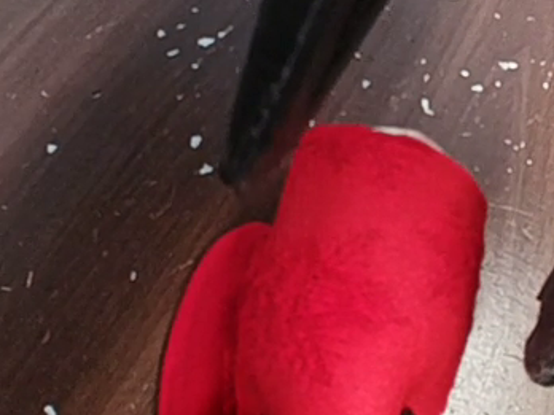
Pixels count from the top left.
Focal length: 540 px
Question: depth of the small red sock seen at 349,318
Answer in inches. Roughly is fine. Tell me briefly.
Answer: Approximately 3 inches.

Question: depth of the surface at 64,376
Answer in inches. Roughly is fine. Tell me briefly.
Answer: Approximately 5 inches.

Question: depth of the surface at 494,358
Answer in inches. Roughly is fine. Tell me briefly.
Answer: Approximately 5 inches.

Question: depth of the surface at 468,264
Answer in inches. Roughly is fine. Tell me briefly.
Answer: Approximately 4 inches.

Question: depth of the surface at 91,62
Answer in inches. Roughly is fine. Tell me briefly.
Answer: Approximately 6 inches.

Question: depth of the surface at 121,86
Answer in inches. Roughly is fine. Tell me briefly.
Answer: Approximately 6 inches.

Question: How far off is the surface at 265,70 from whoever took this picture (inches)? Roughly is fine. Tell me briefly.
Answer: 3 inches or so.

Question: Distance from the surface at 468,264 to the surface at 494,358 (inches)? Roughly is fine. Answer in a sentence.
Answer: I'd say 2 inches.

